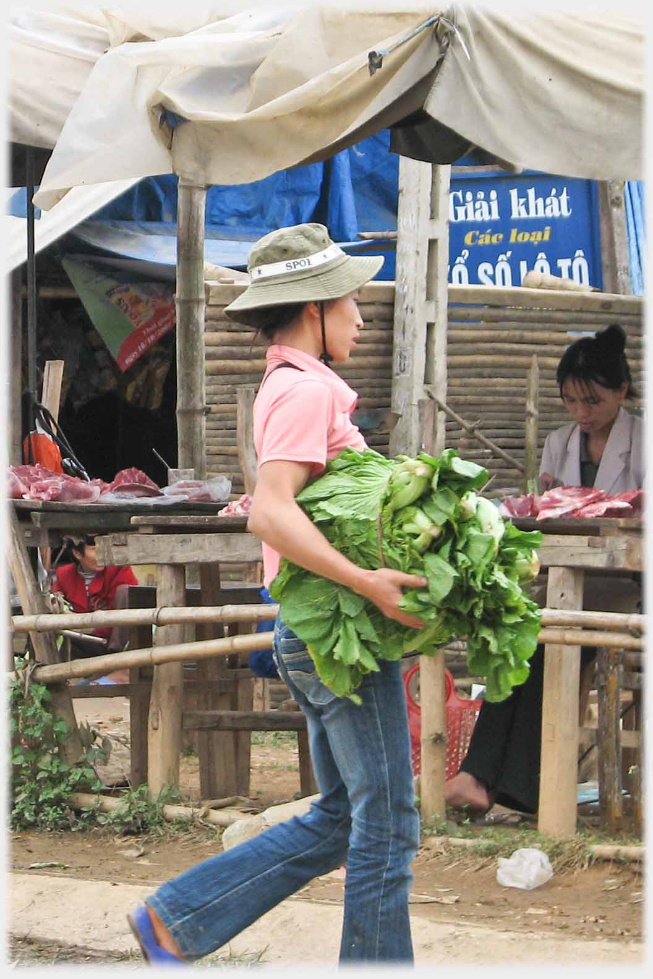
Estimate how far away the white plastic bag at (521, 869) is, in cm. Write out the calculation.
Opposite edges: (496, 869), (553, 869)
Physical size ≈ 21.3 cm
Size in pixels = 553 − 496 = 57 px
Focal length ≈ 2540 px
Distance = focal length × physical size ÷ size in pixels = 2540 × 21.3 ÷ 57 = 949.2 cm
